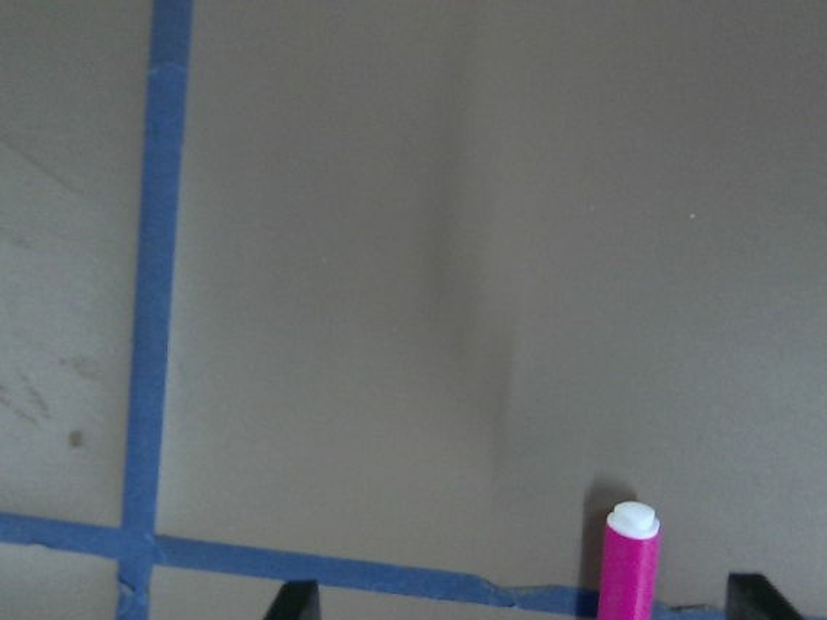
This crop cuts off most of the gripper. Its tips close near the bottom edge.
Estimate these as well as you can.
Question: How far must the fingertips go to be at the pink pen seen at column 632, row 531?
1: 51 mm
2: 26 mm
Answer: 1: 51 mm

